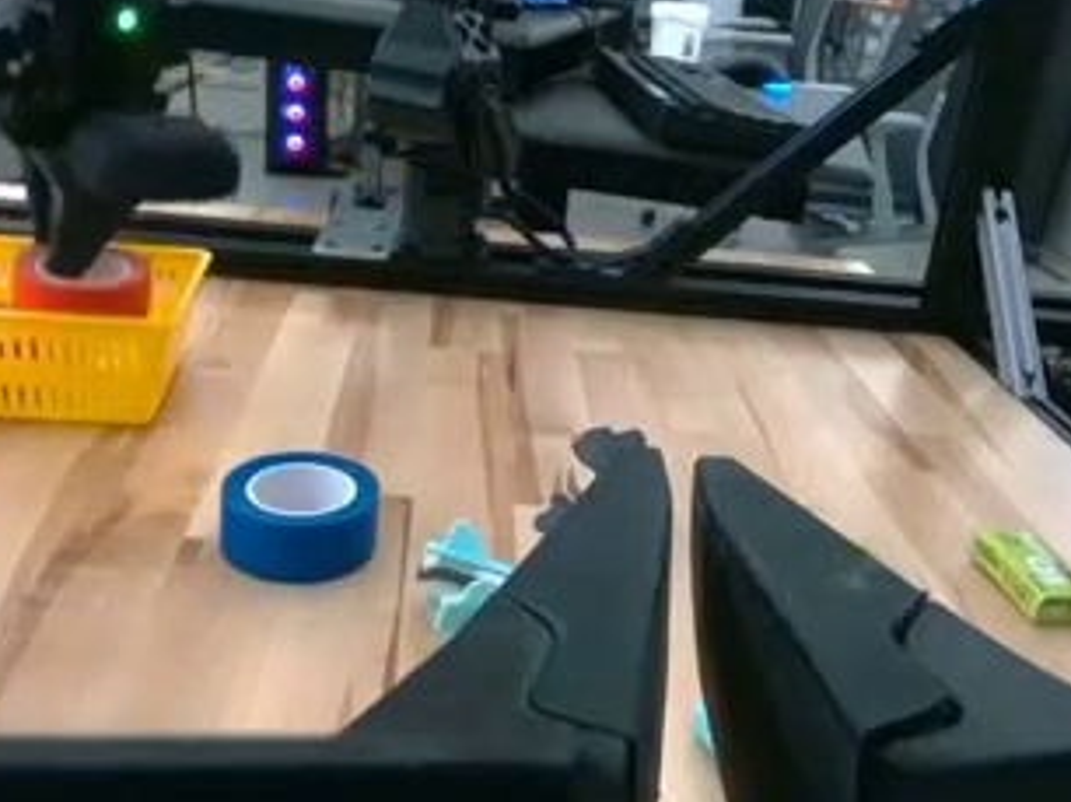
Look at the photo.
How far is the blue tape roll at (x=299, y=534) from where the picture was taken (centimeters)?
It's about 48.0 cm away.
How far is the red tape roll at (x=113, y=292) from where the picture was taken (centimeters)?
It's about 61.3 cm away.
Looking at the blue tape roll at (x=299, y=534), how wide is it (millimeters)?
Around 65 mm, I'd say.
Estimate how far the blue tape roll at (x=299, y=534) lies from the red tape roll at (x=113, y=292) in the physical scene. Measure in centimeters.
Estimated: 21.6 cm.
